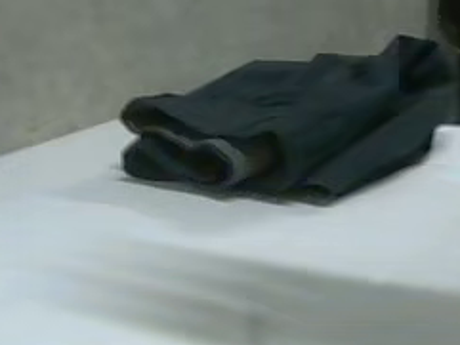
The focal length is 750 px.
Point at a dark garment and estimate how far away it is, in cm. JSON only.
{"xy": [321, 126], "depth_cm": 55.8}
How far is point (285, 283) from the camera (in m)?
0.430
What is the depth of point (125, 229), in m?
0.539
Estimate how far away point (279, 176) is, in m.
0.568
